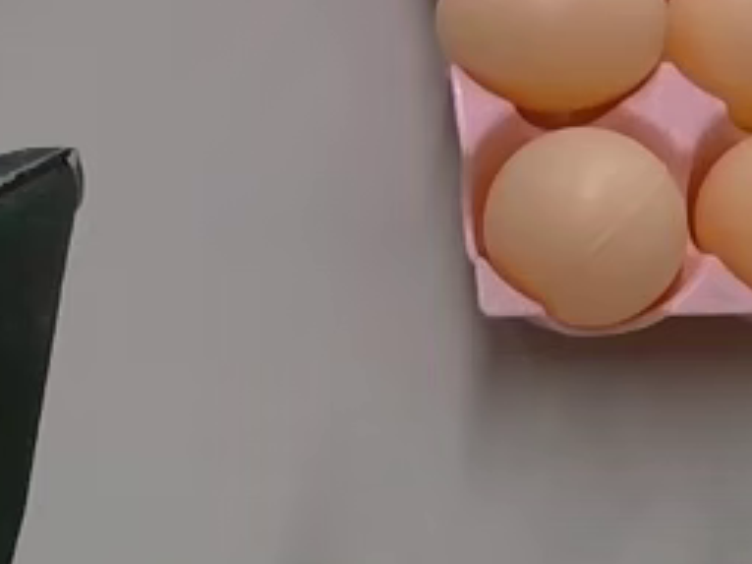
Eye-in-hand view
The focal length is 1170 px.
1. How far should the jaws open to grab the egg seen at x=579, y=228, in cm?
3.9 centimeters
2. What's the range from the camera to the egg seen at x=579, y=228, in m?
0.215 meters
